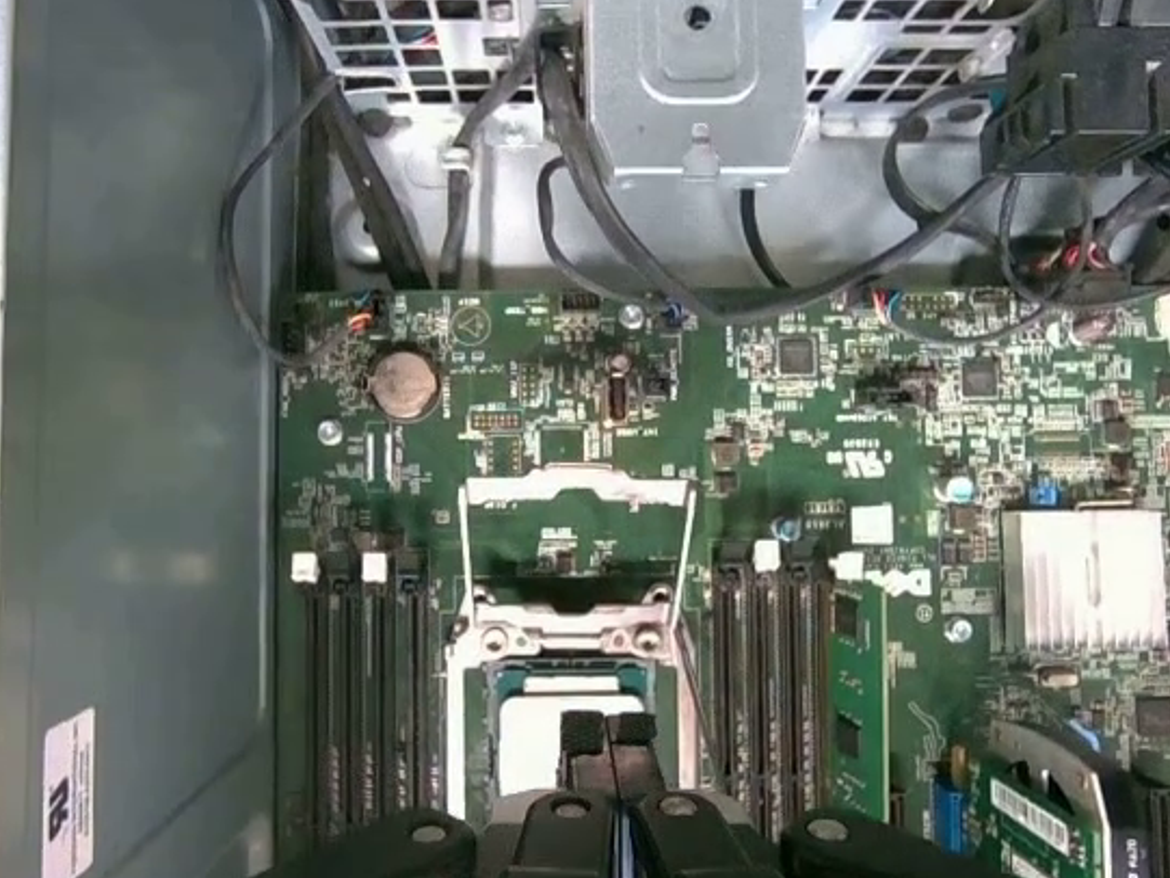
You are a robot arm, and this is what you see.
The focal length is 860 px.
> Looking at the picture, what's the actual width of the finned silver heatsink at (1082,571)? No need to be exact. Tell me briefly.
5cm, roughly.
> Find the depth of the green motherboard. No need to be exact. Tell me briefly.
Around 27cm.
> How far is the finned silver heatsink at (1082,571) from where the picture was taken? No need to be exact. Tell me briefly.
26cm.
